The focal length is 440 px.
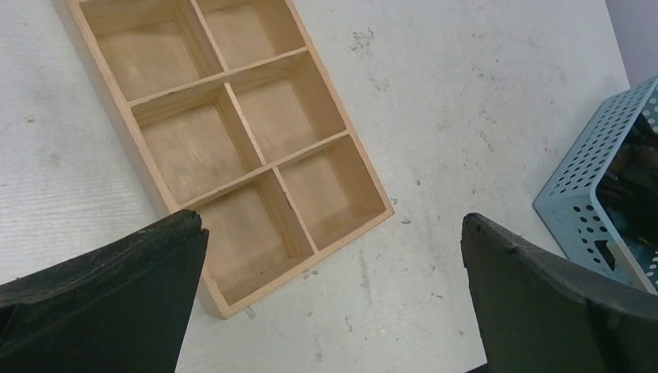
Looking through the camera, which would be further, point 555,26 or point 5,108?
point 555,26

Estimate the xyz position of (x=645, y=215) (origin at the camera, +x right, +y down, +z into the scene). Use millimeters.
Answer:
(366, 34, 489)

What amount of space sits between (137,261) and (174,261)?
2.1 centimetres

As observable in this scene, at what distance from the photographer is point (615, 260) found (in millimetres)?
481

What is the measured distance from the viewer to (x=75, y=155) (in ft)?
1.039

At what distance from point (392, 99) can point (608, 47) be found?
0.468 metres

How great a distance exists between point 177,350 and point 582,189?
0.465 m

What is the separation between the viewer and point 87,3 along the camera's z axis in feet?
0.946

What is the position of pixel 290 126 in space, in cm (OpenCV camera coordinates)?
(-3.4, -5.4, 39.6)

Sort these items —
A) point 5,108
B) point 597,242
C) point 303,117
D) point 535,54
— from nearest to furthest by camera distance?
point 5,108
point 303,117
point 597,242
point 535,54

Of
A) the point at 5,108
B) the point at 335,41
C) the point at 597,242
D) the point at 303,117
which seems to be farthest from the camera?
the point at 597,242

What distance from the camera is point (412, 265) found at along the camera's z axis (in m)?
0.429

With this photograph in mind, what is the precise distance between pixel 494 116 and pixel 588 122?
19.4cm

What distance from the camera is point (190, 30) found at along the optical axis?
1.132ft

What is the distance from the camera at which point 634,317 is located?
0.061 m

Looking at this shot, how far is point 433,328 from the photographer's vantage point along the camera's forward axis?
1.399 ft

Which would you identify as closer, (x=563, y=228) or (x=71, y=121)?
(x=71, y=121)

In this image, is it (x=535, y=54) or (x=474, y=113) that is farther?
(x=535, y=54)

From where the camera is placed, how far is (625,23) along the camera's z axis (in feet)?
2.406

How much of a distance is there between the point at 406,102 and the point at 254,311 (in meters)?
0.262

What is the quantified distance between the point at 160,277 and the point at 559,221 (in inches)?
19.74

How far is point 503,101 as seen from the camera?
21.15 inches

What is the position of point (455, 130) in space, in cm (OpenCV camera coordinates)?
(14.4, -6.3, 48.9)
